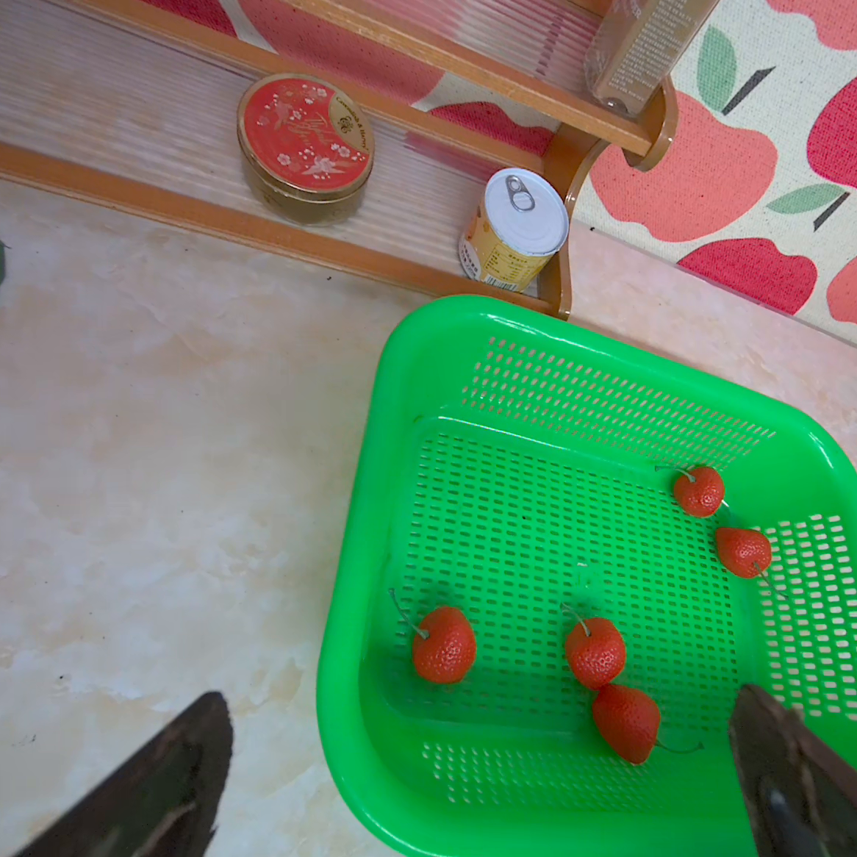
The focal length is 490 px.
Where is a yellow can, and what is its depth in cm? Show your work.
Pixel: (514, 228)
Opposite edges: (476, 213), (558, 251)
Apparent size = √((558 - 476)² + (251 - 213)²) = 90 px
True size ≈ 7.0 cm
Distance from the camera = focal length · true size / apparent size = 490 · 7.0 / 90 = 38.1 cm
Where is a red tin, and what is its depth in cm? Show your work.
Pixel: (304, 145)
Opposite edges: (247, 165), (370, 126)
Apparent size = √((370 - 247)² + (165 - 126)²) = 129 px
True size ≈ 9.8 cm
Distance from the camera = focal length · true size / apparent size = 490 · 9.8 / 129 = 37.2 cm
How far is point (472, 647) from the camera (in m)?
0.288
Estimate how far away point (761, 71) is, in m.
0.415
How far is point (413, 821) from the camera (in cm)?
19.4
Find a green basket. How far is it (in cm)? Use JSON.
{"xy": [358, 581], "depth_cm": 22.1}
